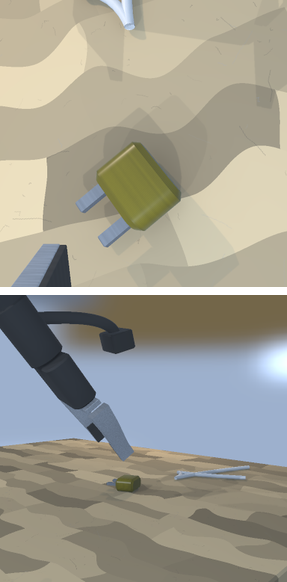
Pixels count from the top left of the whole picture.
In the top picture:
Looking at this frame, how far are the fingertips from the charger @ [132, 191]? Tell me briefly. The separation between the fingertips and the charger @ [132, 191] measures 79 mm.
